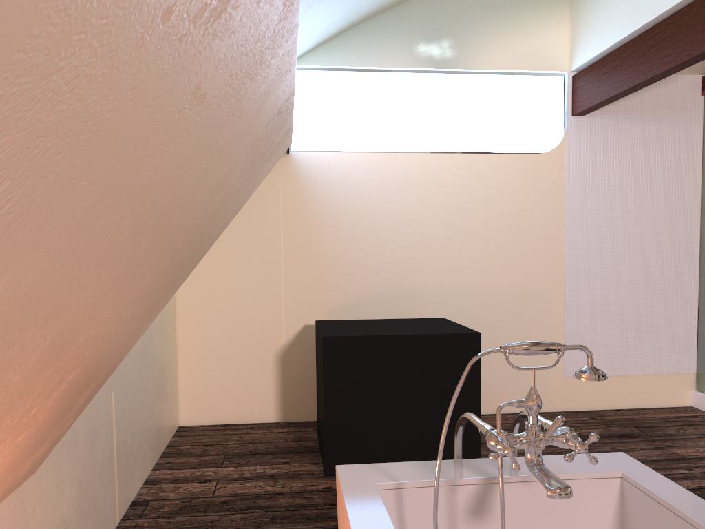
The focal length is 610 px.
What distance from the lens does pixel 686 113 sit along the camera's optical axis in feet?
15.0

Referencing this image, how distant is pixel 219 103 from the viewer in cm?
82

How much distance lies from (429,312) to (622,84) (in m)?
1.94

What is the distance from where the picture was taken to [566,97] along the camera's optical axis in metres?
4.51

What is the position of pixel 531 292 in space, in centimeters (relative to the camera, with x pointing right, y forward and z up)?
(132, 452, -3)

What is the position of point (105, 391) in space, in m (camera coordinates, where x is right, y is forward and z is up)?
(-1.05, 2.60, -0.44)

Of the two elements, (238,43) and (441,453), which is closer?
(238,43)

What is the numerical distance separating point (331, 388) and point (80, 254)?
8.62ft

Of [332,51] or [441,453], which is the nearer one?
[441,453]

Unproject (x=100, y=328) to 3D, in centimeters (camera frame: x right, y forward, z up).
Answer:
(-48, 117, -8)

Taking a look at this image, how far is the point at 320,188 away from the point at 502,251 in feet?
4.62

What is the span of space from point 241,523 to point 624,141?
3.76 metres

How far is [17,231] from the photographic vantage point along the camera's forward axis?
0.52 metres

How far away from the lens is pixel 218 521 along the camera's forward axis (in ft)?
9.18

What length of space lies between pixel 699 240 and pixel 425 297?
2.15 metres

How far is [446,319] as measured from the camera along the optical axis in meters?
4.04

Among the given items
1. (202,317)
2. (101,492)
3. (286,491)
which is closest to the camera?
(101,492)

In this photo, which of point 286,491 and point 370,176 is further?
point 370,176

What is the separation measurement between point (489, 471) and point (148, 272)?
0.97m

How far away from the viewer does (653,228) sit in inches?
181

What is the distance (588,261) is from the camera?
455cm

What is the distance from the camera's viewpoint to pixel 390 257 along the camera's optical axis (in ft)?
14.4

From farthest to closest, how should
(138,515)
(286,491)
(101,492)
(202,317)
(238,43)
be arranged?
(202,317) → (286,491) → (138,515) → (101,492) → (238,43)
